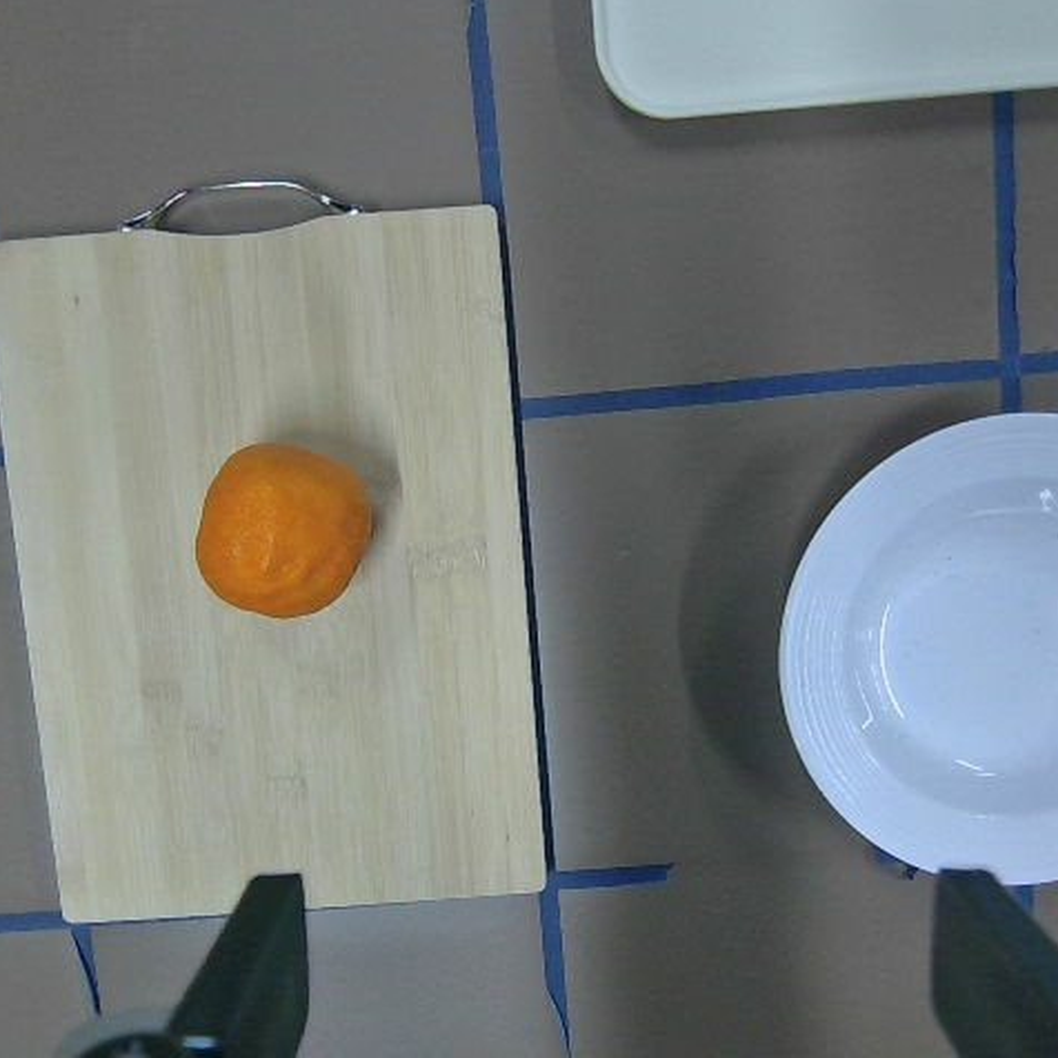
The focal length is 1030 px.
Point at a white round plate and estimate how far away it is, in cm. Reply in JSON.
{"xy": [1010, 619], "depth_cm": 50.4}
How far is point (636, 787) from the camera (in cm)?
51.6
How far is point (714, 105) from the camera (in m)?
0.474
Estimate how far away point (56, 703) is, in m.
0.496
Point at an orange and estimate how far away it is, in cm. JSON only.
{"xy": [285, 530], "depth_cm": 42.0}
